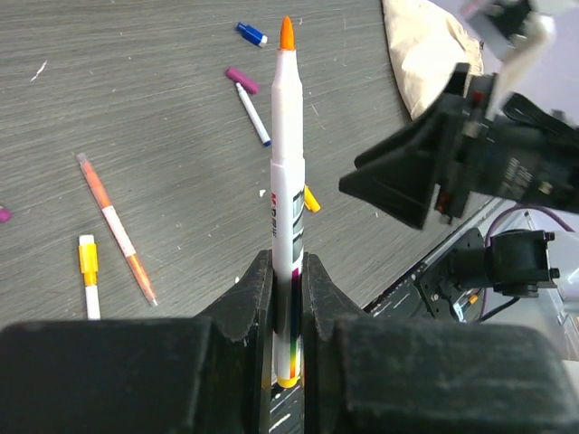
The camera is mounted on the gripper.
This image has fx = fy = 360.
Please identify which of the point at [45, 231] and the point at [116, 344] is nearest the camera. Reply in plain English.
Of the point at [45, 231] and the point at [116, 344], nearest the camera position is the point at [116, 344].

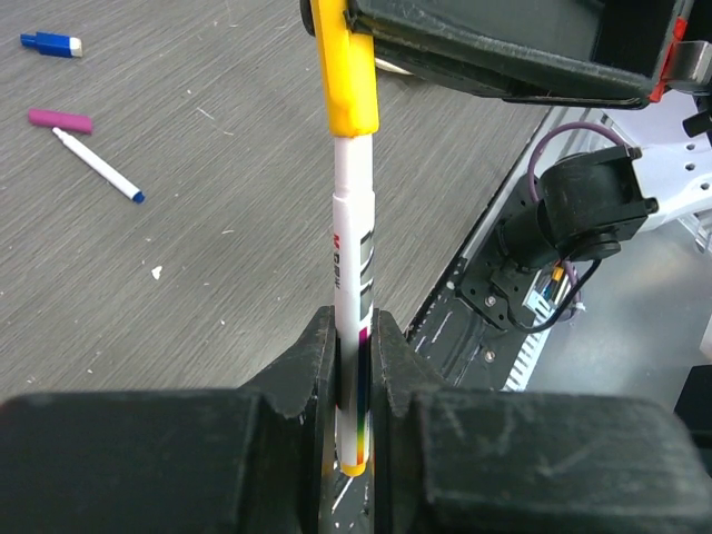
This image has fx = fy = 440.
Please identify which of the point at [187, 277] and the point at [332, 313] is nearest the camera. Reply in plain English.
Of the point at [187, 277] and the point at [332, 313], nearest the camera position is the point at [332, 313].

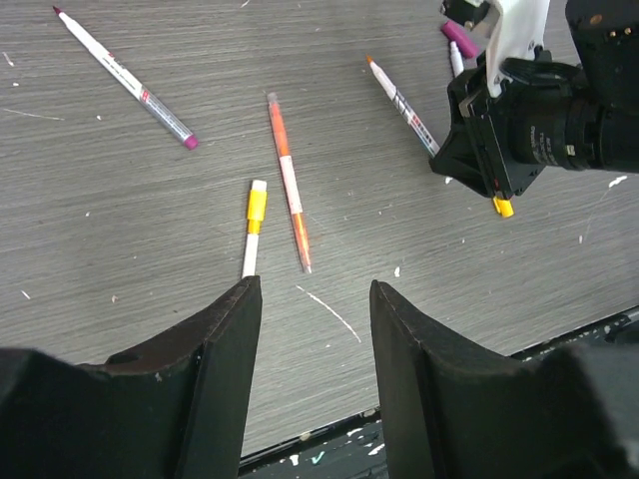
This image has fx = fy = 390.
Please identify which of the point at [116, 40] and the point at [436, 255] is nearest the camera. Reply in plain English.
Of the point at [116, 40] and the point at [436, 255], nearest the camera position is the point at [116, 40].

